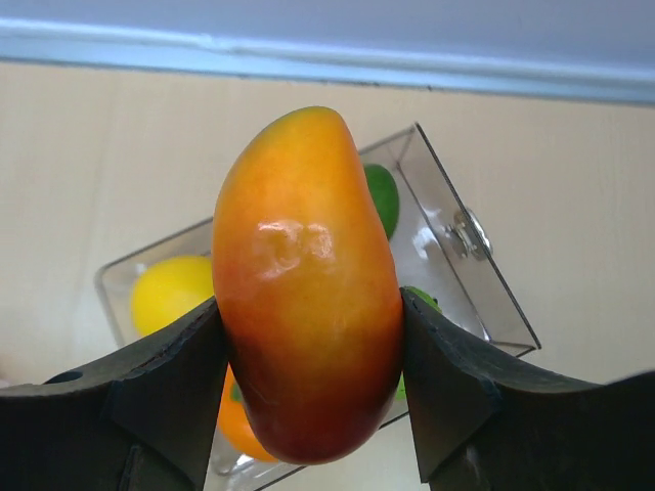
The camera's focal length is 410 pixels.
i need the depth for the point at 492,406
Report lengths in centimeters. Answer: I'd estimate 6.3 cm.
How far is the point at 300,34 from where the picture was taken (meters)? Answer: I'd estimate 0.342 m.
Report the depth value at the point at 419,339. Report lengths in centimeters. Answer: I'd say 11.3 cm.
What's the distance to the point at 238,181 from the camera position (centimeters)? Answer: Roughly 11.3 cm from the viewpoint.
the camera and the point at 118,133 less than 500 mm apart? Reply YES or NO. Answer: YES
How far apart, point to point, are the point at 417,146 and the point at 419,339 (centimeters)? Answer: Somewhere around 23.6 cm.
